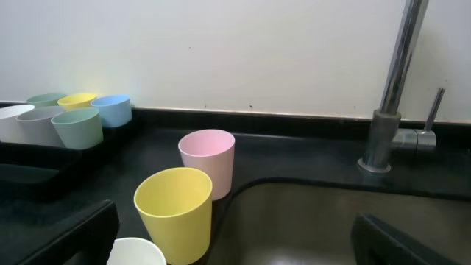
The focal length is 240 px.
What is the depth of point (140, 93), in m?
0.553
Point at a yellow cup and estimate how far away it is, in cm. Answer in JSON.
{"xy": [172, 195], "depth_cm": 27.8}
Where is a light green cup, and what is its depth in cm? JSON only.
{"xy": [77, 124], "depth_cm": 40.4}
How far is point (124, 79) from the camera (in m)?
0.545
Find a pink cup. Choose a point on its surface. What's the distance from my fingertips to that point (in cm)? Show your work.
Where the fingertips would meet: pixel (235, 220), depth ≈ 9.7 cm
Pink cup: pixel (207, 146), depth ≈ 35.8 cm
Forward = object depth - fingertip depth = 35.8 - 9.7 = 26.1 cm
Right of the fingertips ≈ -4.0 cm
Down from the fingertips ≈ -1.8 cm
Distance = √(forward² + right² + down²) = √(26.1² + (-4.0)² + (-1.8)²) = 26.5 cm
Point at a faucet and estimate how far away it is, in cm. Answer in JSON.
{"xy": [388, 137], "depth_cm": 35.4}
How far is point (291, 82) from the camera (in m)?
0.471
